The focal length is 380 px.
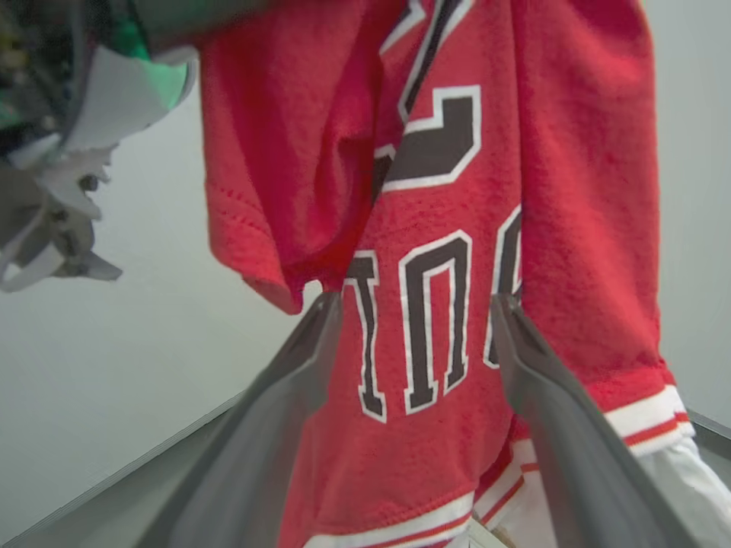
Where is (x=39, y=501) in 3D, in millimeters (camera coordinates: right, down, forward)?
(-416, 291, 490)

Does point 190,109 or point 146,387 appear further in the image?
point 146,387

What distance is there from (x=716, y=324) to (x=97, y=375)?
0.816 meters

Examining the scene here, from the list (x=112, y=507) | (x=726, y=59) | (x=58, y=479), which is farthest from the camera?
(x=112, y=507)

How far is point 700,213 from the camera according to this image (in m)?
0.424

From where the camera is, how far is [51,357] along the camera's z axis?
446 millimetres

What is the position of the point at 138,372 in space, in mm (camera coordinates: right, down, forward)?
(-302, 132, 523)

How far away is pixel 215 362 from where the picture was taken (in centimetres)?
59.9

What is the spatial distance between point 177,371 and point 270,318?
154mm

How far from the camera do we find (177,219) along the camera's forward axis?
0.488 meters

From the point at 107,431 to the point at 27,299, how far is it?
21.5 centimetres

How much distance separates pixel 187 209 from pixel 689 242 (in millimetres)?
653

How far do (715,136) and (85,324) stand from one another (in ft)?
2.525

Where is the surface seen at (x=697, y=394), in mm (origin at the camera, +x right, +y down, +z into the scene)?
(502, 184, 506)

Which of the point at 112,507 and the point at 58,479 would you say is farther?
the point at 112,507

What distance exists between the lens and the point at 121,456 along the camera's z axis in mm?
547

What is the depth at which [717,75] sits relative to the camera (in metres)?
0.362

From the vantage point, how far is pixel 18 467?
1.510 feet

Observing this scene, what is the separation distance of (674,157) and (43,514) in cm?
93.0

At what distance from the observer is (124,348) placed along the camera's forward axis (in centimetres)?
49.9

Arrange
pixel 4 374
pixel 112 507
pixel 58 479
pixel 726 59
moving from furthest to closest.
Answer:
pixel 112 507 > pixel 58 479 > pixel 4 374 > pixel 726 59

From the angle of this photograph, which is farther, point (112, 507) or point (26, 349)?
point (112, 507)

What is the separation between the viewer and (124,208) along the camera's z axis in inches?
17.50
